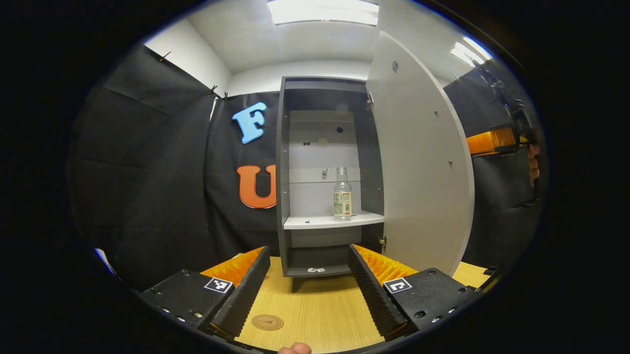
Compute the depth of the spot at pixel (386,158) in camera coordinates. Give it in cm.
48.0
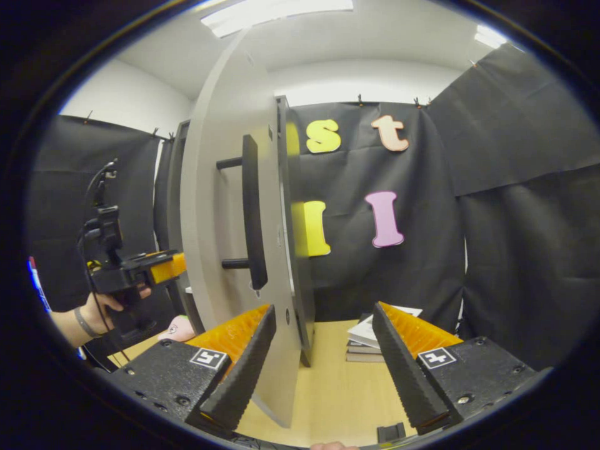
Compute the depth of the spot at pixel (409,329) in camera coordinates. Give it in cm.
9.2
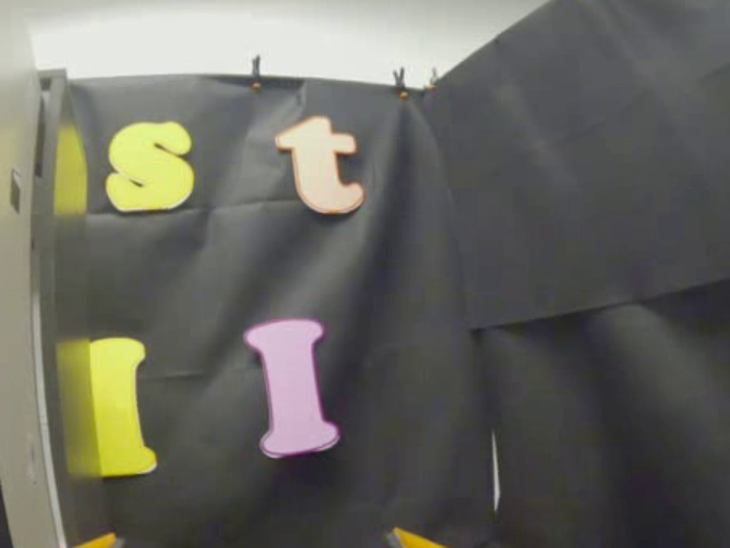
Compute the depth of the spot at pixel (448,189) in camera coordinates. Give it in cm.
127.8
